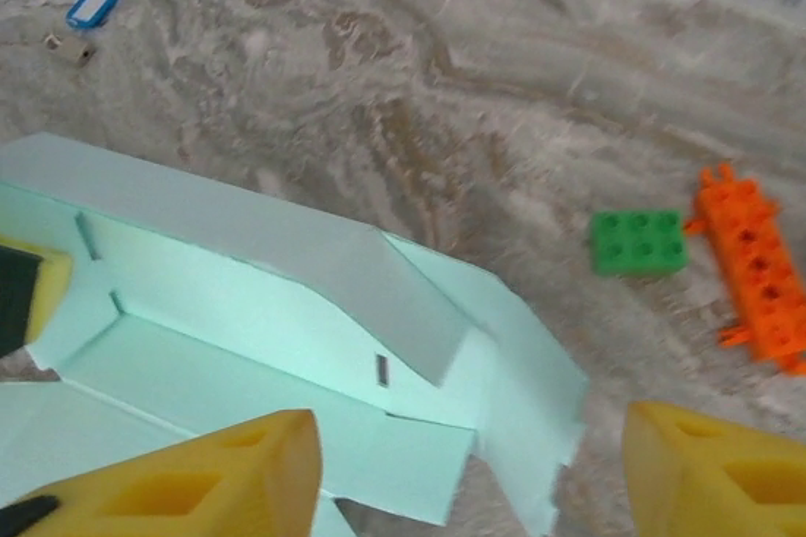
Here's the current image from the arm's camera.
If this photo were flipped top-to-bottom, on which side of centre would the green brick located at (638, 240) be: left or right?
right
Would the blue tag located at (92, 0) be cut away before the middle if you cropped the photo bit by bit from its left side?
yes
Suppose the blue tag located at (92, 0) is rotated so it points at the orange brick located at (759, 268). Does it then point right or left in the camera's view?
right
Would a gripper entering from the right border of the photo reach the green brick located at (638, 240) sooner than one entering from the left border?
yes
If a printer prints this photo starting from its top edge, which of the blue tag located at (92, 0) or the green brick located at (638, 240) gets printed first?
the blue tag
